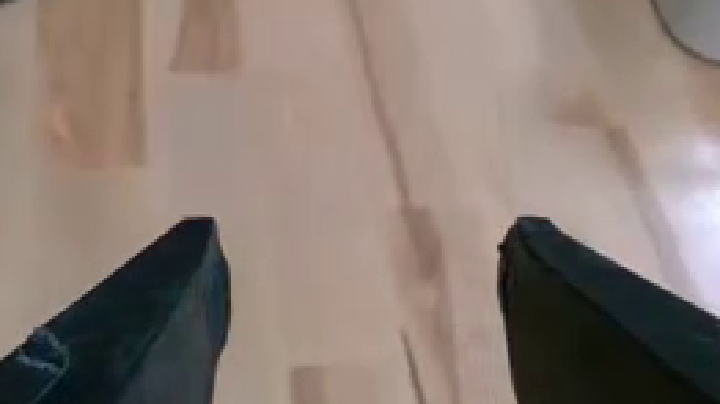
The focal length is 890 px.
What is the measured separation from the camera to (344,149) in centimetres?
36.5

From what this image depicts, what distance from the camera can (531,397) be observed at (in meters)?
0.099

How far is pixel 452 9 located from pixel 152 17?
0.148m

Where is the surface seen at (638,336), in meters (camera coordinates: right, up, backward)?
(0.023, -0.011, -0.078)

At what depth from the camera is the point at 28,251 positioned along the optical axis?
0.973 feet

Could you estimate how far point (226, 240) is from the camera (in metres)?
0.324

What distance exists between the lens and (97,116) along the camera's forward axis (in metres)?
0.336

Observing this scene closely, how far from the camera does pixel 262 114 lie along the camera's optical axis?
0.362 meters

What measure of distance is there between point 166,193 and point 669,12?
0.289 m

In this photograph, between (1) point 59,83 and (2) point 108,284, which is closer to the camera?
(2) point 108,284

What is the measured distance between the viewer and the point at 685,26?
0.463 meters

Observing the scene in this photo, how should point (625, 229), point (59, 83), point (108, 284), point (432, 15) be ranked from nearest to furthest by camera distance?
point (108, 284), point (59, 83), point (625, 229), point (432, 15)

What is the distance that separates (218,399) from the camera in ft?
0.951

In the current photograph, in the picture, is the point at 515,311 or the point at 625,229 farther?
the point at 625,229

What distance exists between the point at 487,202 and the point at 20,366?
1.030 feet

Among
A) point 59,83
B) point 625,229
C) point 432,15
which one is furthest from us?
point 432,15

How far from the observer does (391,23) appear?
1.366 feet

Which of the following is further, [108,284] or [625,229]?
[625,229]

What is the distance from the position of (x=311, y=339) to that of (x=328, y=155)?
82 millimetres

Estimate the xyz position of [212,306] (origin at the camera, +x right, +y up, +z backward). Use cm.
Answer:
(-1.6, -1.1, -9.6)

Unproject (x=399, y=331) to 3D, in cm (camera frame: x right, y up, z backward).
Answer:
(1.3, -4.5, -32.5)

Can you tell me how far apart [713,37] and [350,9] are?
0.188m
